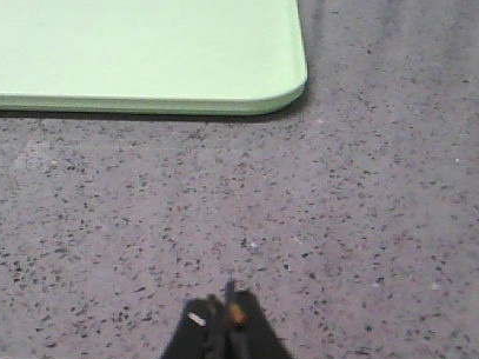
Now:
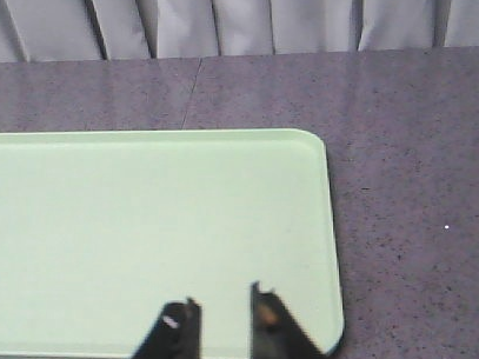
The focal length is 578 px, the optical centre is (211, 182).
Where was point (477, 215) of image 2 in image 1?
[451, 28]
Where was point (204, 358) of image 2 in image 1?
[149, 104]
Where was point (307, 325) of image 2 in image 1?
[267, 90]
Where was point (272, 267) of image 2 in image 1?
[231, 55]
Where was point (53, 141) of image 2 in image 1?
out of view
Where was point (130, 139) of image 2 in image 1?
out of view
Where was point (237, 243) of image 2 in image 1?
[194, 40]
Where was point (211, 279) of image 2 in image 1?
[163, 61]
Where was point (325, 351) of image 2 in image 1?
[285, 97]
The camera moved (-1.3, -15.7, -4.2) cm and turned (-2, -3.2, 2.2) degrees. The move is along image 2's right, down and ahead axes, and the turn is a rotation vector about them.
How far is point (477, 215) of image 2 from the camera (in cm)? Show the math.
Match in image 1: (451, 28)
Lens distortion: small
Without the rotation = (451, 28) rotated by (2, 3.2, -2.2) degrees = (486, -8)
Parallax in y = -8 - 215 = -223 px
Pixels from centre = -8 - 182 = -190 px
Depth = (focal length · move down - pixels from centre · move ahead) / parallax = (578 · (-15.7) - (-190) · (-4.2)) / (-223) = (-9074.6 - 798) / (-223) = -9872.6 / (-223) = 44.3 cm
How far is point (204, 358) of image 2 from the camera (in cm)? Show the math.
Match in image 1: (149, 104)
Lens distortion: small
Without the rotation = (149, 104) rotated by (2, 3.2, -2.2) degrees = (178, 86)
Parallax in y = 86 - 358 = -272 px
Pixels from centre = 86 - 182 = -96 px
Depth = (focal length · move down - pixels from centre · move ahead) / parallax = (578 · (-15.7) - (-96) · (-4.2)) / (-272) = (-9074.6 - 403.2) / (-272) = -9477.8 / (-272) = 34.8 cm
